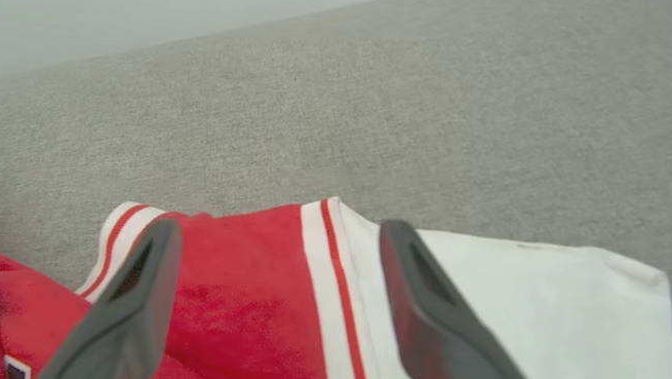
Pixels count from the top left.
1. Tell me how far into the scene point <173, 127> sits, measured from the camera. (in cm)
29.1 centimeters.
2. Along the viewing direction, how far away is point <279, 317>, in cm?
18.0 centimeters.
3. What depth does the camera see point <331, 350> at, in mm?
175 millimeters.
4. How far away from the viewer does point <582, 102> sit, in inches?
11.1 inches.
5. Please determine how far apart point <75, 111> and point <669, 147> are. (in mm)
338 millimeters.
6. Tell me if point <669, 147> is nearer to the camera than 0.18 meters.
No.
